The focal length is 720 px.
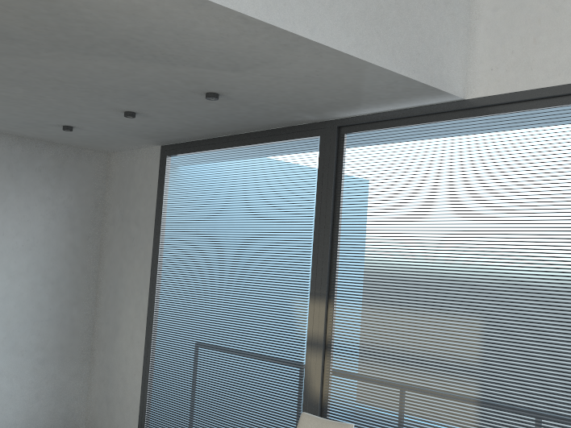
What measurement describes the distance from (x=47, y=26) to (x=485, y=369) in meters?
2.80

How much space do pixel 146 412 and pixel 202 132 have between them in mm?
2403

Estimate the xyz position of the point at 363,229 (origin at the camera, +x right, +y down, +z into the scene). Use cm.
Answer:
(49, 10, 455)

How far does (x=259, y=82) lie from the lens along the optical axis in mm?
3982

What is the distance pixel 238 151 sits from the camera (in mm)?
5490

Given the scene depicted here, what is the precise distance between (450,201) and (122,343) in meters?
3.49

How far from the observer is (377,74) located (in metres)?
3.70

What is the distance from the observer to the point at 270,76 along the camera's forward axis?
12.6ft

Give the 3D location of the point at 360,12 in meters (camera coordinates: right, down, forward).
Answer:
(0.35, -0.96, 3.46)

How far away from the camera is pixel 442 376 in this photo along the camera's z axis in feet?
13.2

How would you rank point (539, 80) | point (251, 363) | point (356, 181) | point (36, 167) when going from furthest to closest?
point (36, 167) > point (251, 363) > point (356, 181) > point (539, 80)

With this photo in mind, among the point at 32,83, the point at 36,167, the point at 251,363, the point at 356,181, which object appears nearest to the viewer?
the point at 32,83

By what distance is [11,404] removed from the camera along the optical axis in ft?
20.2

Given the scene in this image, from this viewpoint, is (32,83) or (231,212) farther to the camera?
(231,212)

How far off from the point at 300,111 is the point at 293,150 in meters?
0.48

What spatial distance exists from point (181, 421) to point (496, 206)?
10.1 feet

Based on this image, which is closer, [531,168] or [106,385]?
[531,168]

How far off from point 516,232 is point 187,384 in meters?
2.96

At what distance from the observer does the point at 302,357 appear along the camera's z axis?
476 centimetres

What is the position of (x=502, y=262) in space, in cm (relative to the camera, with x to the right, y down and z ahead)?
(113, 25, 383)

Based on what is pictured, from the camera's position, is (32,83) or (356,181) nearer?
(32,83)

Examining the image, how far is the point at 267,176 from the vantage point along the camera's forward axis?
5225 mm

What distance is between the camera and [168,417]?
572cm
